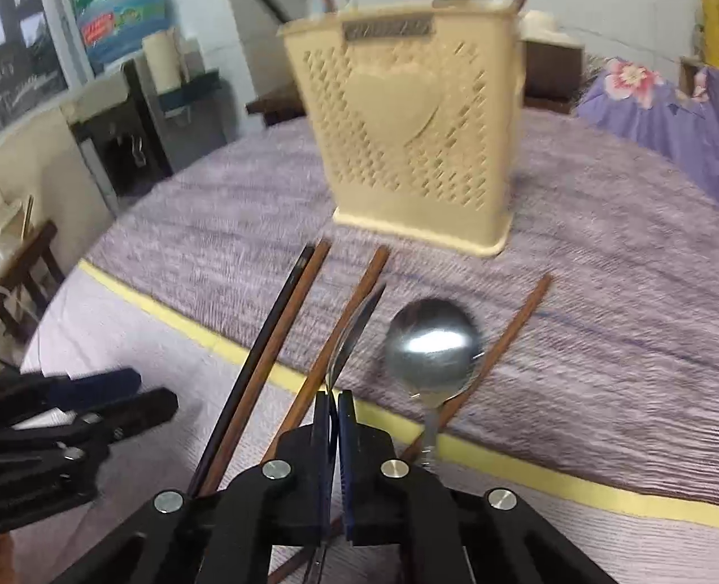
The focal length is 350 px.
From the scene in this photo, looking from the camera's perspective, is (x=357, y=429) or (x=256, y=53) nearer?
(x=357, y=429)

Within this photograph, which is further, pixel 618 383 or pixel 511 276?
pixel 511 276

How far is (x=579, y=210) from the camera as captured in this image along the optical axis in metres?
0.244

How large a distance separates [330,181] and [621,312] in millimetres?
219

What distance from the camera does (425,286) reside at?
0.206m

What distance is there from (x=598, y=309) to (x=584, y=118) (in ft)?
1.918

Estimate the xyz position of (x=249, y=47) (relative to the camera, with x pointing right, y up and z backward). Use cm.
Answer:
(-28.8, 69.2, -76.0)

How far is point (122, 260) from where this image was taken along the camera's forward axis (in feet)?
0.967

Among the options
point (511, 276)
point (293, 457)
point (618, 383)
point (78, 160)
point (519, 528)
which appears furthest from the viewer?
point (78, 160)

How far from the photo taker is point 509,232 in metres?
0.232

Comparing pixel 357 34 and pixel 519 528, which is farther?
pixel 357 34

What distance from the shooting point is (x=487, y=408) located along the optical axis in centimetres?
14.4

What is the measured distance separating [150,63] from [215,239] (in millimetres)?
724

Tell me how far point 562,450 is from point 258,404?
14.6 cm

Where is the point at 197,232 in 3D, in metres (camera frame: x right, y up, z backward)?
(-0.151, 0.057, -0.299)

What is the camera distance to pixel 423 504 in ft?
0.211

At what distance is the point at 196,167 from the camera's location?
445 millimetres

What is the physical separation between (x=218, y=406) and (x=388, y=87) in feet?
0.640

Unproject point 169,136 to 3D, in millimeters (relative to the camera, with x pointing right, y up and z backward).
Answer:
(-501, 430, -772)

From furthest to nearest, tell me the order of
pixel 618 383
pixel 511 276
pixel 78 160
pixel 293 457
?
1. pixel 78 160
2. pixel 511 276
3. pixel 618 383
4. pixel 293 457

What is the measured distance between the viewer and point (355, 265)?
229 mm

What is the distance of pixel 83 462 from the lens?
7.6 centimetres

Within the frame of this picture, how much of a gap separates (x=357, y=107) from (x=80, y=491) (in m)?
0.229
